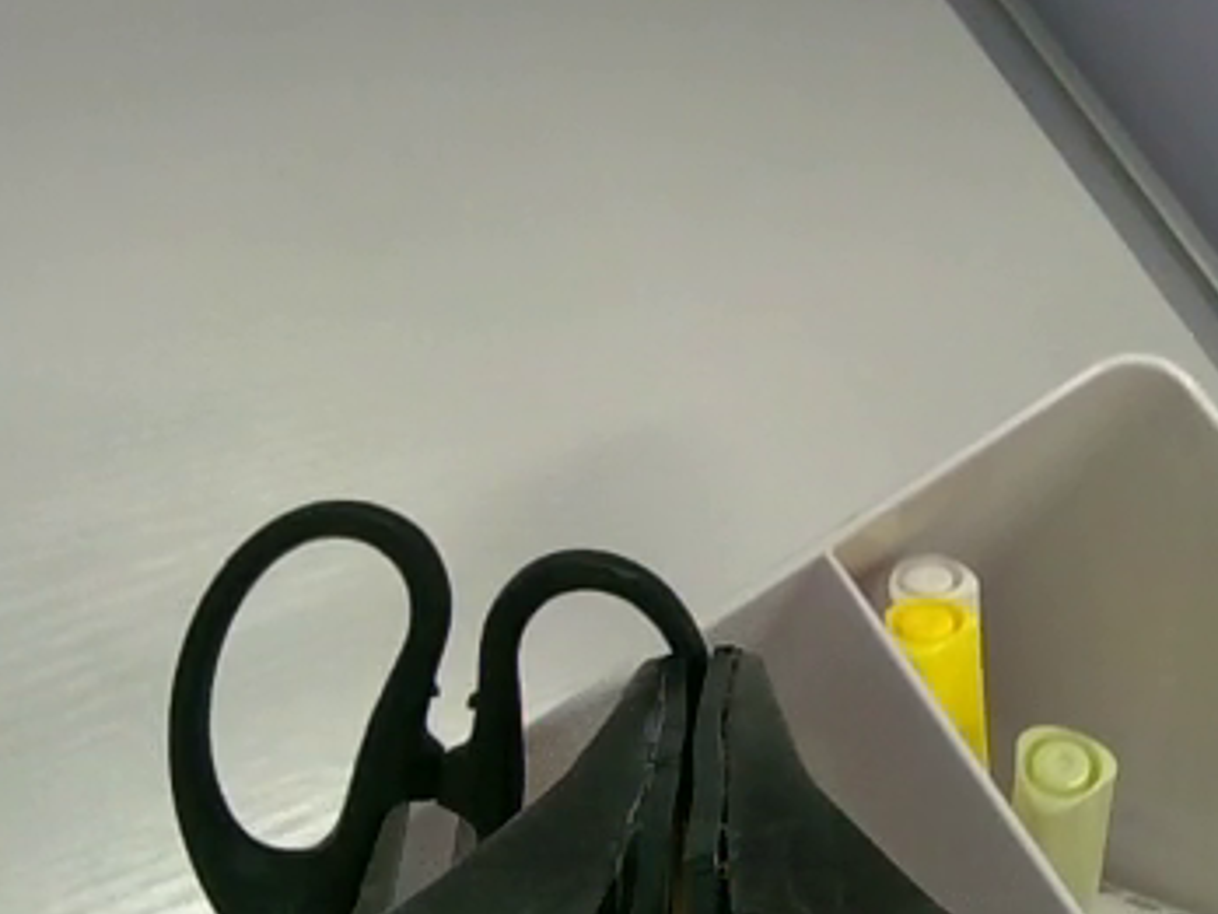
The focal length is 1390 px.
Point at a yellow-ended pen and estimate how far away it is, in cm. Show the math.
Pixel: (1069, 772)
Edge pixels: (1015, 810), (1109, 817)
Size in pixels = sqrt((1109 - 1015)^2 + (817 - 810)^2) = 94 px
Actual size ≈ 1.2 cm
Depth = focal length * actual size / size in pixels = 1390 * 1.2 / 94 = 17.7 cm
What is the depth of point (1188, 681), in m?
0.20
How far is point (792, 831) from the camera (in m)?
0.10
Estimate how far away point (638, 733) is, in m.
0.12
